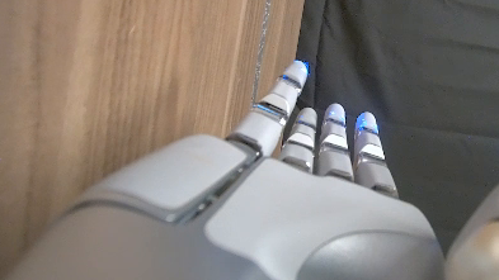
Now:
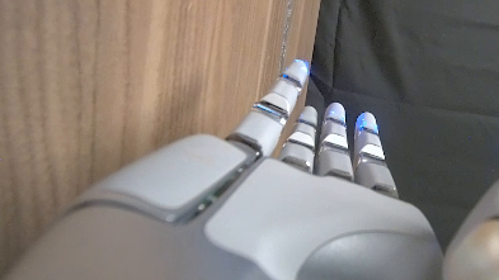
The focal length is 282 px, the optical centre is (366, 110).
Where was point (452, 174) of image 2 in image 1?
[438, 195]
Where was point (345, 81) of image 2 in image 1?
[327, 101]
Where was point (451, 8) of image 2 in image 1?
[433, 27]
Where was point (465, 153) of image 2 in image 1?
[450, 174]
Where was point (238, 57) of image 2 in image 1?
[199, 82]
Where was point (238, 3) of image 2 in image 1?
[199, 24]
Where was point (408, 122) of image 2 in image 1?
[392, 142]
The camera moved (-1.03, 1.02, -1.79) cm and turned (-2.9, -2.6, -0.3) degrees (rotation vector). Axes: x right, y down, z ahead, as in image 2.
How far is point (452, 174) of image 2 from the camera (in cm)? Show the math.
In image 1: (438, 195)
Lens distortion: small, but non-square pixels can throw off triangulation
Depth: about 69.2 cm
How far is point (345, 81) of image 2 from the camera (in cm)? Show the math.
In image 1: (327, 101)
Lens distortion: small
With the camera's turn undone = (327, 101) rotated by (2.9, 2.6, 0.3) degrees = (340, 87)
Shift in y = 87 - 81 = 6 px, too small to triangulate
Depth: about 66.0 cm
